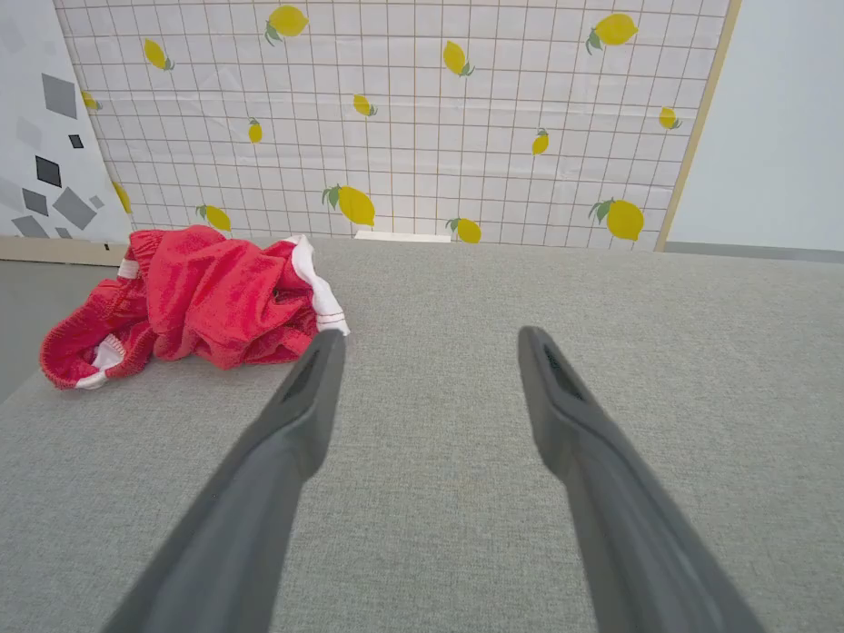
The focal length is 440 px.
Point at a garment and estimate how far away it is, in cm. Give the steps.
Position in the image: (214, 298)
Edge pixels: (71, 315), (325, 281)
Apparent span = sqrt((325 - 71)**2 + (315 - 281)**2) = 256 px
Physical span ~ 17.4 cm
Depth = focal length * physical span / apparent span = 440 * 17.4 / 256 = 29.9 cm
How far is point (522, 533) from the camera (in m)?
0.218
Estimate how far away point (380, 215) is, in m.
1.004
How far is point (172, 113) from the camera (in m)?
0.917
